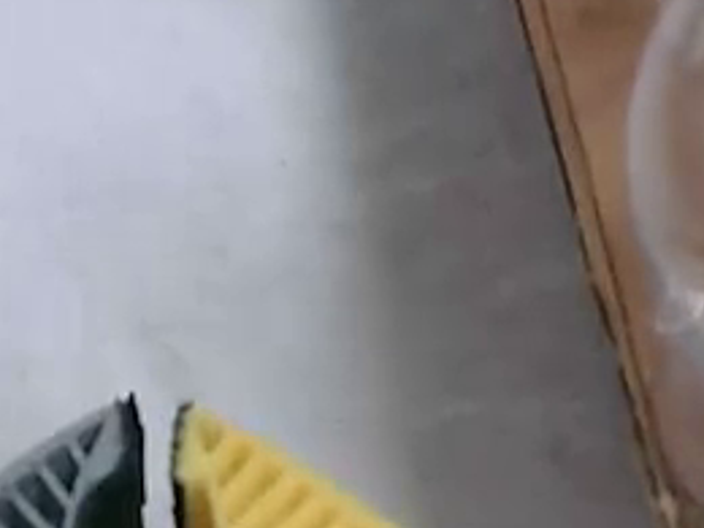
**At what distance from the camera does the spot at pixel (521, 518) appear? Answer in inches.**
About 6.8 in.

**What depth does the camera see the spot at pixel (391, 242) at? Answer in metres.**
About 0.192 m.

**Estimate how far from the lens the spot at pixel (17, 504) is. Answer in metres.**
About 0.114 m.

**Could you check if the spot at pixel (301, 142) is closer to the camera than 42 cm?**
Yes.

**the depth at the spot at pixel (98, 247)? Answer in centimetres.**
About 20.3 cm.

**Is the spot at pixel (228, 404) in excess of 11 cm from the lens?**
Yes.

